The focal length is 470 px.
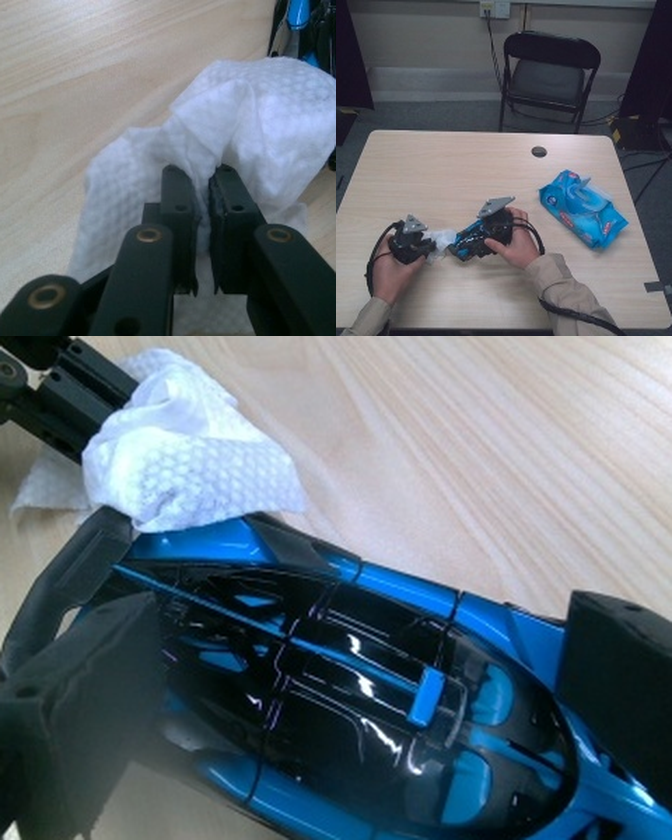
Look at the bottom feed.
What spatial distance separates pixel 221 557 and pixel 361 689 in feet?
0.161

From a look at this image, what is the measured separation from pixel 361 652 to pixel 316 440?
0.103 m

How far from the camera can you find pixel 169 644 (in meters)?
0.100

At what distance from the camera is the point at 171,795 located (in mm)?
111

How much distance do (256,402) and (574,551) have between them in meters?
0.126

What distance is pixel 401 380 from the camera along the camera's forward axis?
0.610ft

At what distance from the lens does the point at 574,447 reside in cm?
16.6

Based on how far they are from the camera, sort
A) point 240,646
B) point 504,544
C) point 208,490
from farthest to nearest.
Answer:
point 504,544 → point 208,490 → point 240,646

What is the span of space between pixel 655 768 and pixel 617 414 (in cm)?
14.8

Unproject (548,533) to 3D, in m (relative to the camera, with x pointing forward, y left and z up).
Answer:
(0.148, -0.065, 0.017)

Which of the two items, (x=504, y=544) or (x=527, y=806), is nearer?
(x=527, y=806)

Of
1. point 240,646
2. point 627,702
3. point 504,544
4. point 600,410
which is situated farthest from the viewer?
point 600,410

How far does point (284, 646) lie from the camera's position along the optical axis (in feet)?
0.305

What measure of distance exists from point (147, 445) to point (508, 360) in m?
0.149

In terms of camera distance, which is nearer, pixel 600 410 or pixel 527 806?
pixel 527 806

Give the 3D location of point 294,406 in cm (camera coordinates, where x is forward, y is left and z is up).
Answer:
(18.0, 1.6, 7.0)

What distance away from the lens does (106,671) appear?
0.065 meters

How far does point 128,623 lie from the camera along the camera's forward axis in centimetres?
7.1

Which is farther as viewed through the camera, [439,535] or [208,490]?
[439,535]

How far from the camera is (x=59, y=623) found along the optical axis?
102mm

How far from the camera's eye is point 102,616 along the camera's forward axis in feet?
0.239

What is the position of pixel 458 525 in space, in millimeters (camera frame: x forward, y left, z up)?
(150, -39, 20)

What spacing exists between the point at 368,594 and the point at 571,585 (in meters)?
0.071
